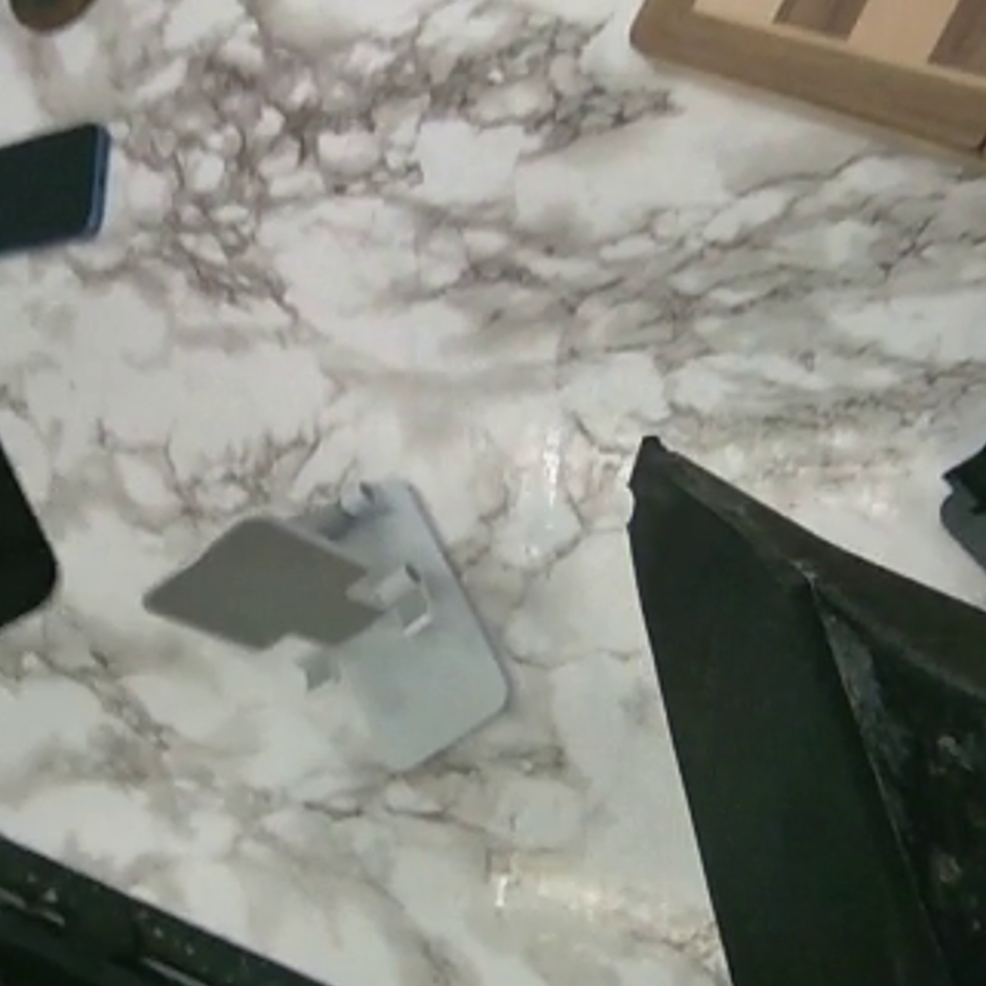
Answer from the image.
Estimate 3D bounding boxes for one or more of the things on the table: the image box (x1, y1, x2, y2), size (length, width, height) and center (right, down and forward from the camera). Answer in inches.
1. white phone stand: [144, 482, 510, 771], [4.1, 2.6, 4.4], [-2.5, 1.9, 18.7] in

